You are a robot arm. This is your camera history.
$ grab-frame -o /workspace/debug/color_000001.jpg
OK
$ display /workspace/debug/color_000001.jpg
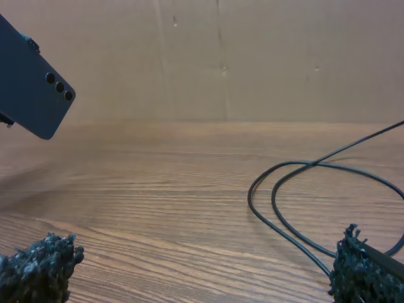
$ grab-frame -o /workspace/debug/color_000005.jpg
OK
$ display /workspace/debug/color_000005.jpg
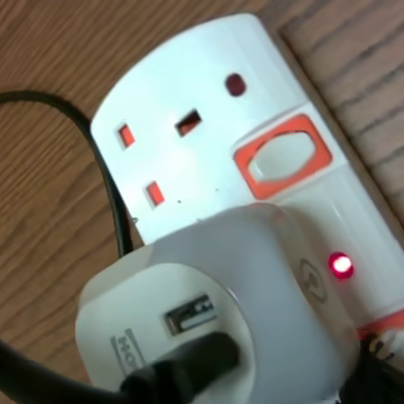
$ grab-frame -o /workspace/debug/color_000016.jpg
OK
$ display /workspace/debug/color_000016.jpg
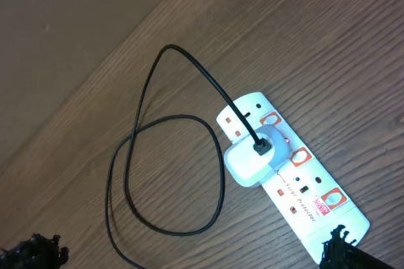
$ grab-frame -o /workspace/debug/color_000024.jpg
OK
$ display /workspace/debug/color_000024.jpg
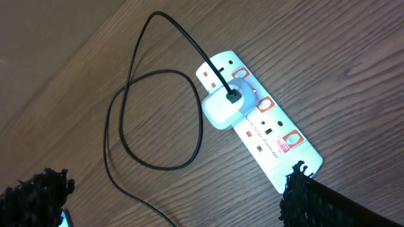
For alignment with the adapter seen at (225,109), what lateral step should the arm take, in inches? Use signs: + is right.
2.4
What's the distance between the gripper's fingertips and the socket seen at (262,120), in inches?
9.0
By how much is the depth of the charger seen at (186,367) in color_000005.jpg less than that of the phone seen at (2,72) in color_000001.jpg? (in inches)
7.8
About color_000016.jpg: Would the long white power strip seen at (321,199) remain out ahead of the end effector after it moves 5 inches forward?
yes
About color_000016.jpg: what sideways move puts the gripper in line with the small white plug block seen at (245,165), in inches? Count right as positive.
2.2
